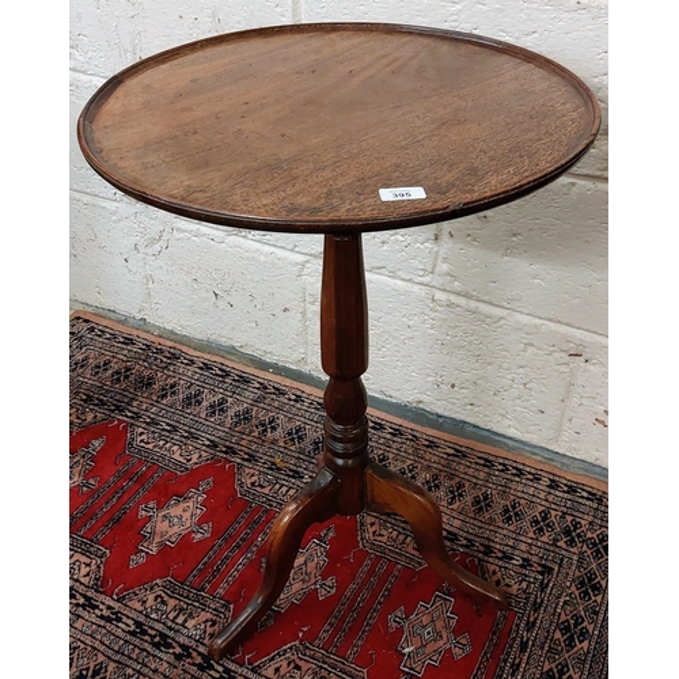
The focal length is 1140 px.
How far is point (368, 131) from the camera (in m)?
1.251
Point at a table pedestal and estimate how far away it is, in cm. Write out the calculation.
Position in the image: (348, 458)
Edges: (250, 633), (352, 234)
Apparent span = sqrt((352 - 250)^2 + (633 - 234)^2) = 412 px
Physical span: about 53.9 cm
Depth = focal length * physical span / apparent span = 1140 * 53.9 / 412 = 149.1 cm
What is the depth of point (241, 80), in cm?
135.7
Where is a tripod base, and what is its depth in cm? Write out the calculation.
Position in the image: (326, 508)
Edges: (212, 641), (440, 516)
Apparent span = sqrt((440 - 212)^2 + (641 - 516)^2) = 260 px
Physical span: about 34.4 cm
Depth = focal length * physical span / apparent span = 1140 * 34.4 / 260 = 150.8 cm
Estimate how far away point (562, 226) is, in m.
1.584
